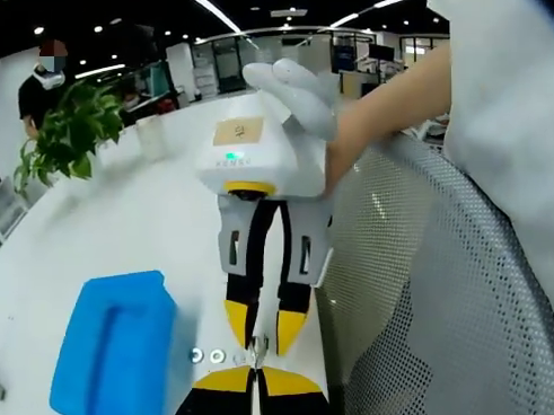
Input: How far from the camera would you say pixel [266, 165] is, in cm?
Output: 10.6 cm
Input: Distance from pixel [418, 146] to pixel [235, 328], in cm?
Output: 23.2 cm
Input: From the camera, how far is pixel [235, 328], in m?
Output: 0.173 m
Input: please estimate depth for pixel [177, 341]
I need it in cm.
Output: 20.3 cm
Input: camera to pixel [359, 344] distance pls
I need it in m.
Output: 0.191 m
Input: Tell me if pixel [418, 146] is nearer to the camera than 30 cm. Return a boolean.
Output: true
